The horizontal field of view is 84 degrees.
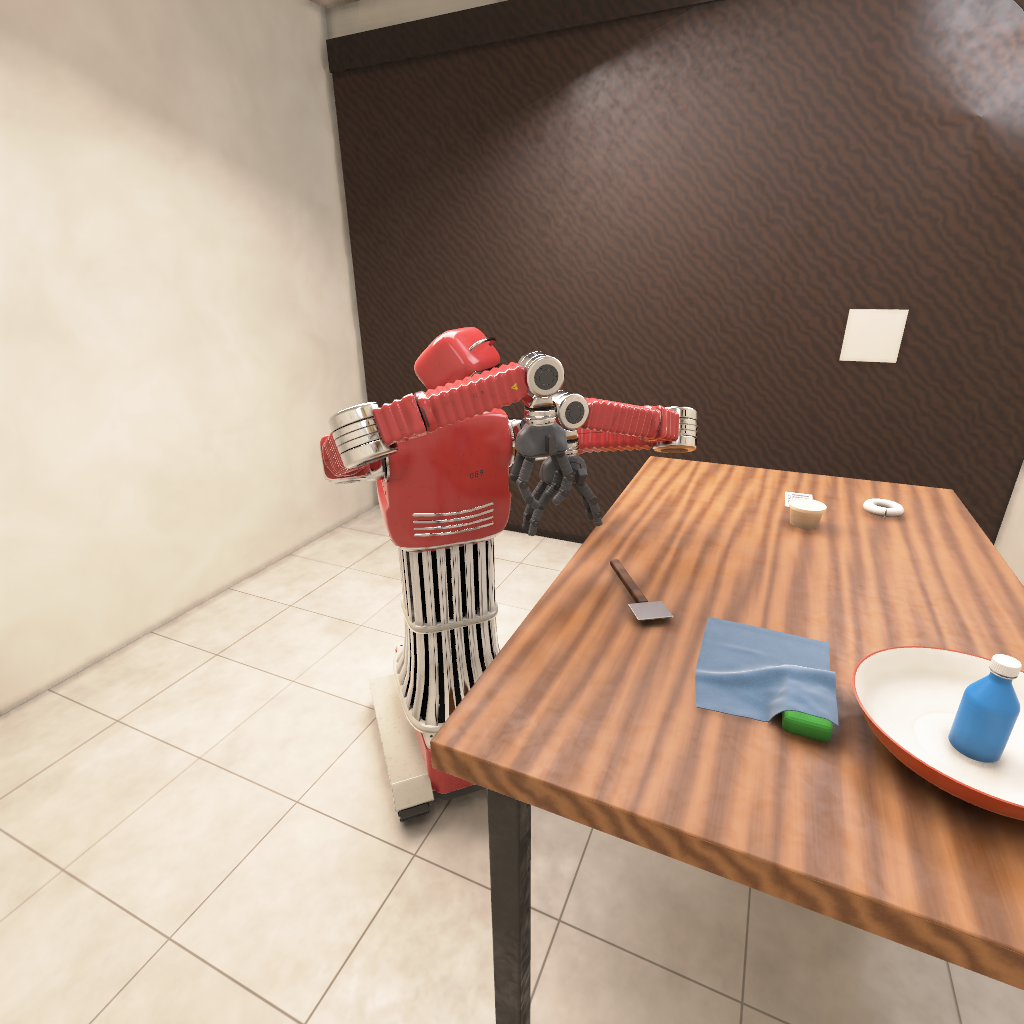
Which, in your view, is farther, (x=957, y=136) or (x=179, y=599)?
(x=179, y=599)

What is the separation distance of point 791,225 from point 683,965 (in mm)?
2473

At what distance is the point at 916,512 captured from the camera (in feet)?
4.934

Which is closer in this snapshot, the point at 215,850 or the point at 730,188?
the point at 215,850

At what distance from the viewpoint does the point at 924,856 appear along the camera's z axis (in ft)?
2.038

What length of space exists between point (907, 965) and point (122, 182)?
3.261 meters

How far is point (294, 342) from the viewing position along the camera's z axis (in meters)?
2.918

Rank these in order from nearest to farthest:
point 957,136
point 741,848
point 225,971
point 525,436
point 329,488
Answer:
point 741,848 → point 525,436 → point 225,971 → point 957,136 → point 329,488

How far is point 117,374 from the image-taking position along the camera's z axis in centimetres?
215.6

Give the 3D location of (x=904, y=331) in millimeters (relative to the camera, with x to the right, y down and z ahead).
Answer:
(1540, -708, 2235)

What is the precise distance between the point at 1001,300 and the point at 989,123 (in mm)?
591

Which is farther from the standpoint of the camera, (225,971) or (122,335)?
(122,335)

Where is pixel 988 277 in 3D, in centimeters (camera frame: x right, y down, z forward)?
(173.7, -85.5, 207.7)

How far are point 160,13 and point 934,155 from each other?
285.8 cm

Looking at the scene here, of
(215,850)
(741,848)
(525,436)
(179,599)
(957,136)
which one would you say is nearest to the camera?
(741,848)

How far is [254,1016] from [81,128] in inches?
103.39

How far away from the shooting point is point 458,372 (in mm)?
1203

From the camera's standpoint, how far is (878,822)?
2.165 ft

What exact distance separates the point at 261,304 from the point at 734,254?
2.143m

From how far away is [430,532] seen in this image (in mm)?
1414

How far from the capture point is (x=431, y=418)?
95.0 cm

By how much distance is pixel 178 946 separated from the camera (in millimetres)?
1285

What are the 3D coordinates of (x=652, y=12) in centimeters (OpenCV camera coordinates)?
(54.2, -192.7, 219.7)
